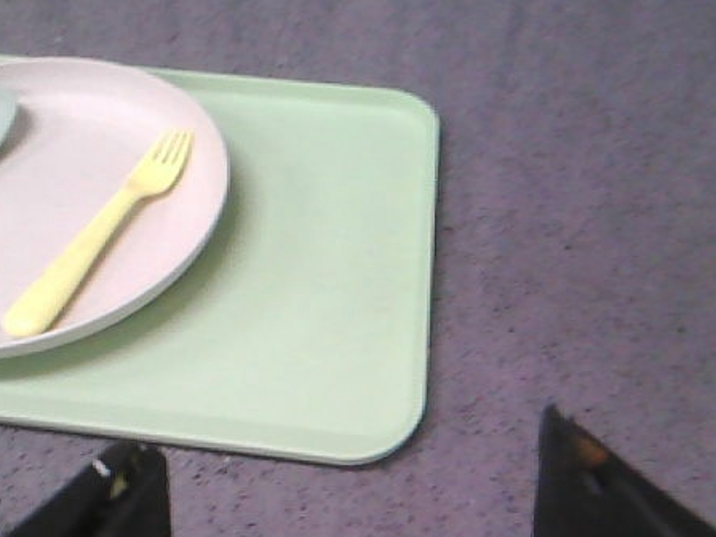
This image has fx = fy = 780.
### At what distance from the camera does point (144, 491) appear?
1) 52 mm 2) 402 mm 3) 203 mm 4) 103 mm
4)

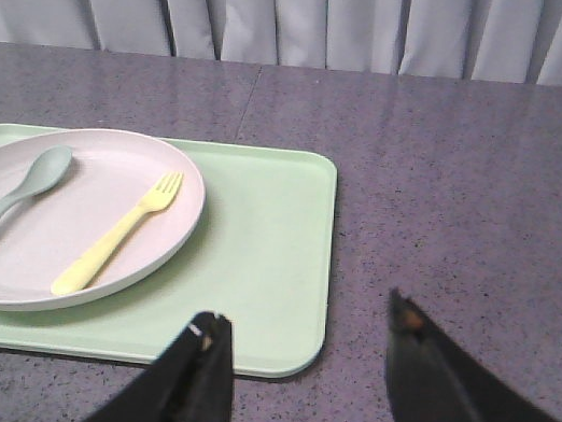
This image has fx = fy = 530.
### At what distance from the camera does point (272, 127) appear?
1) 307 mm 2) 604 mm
2)

